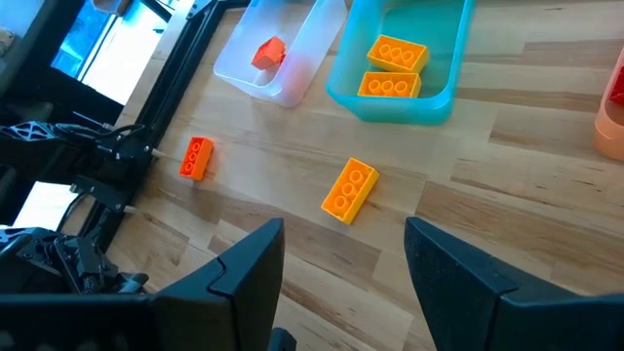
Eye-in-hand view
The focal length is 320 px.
Someone faces the lens and wants the yellow-orange block at [358, 176]. Starting from the orange-red block at [193, 166], which way should they reach, their left or right? Left.
Does nudging the yellow-orange block at [358, 176] toward the left edge of the picture mean closing in on the orange-red block at [193, 166] sideways? Yes.
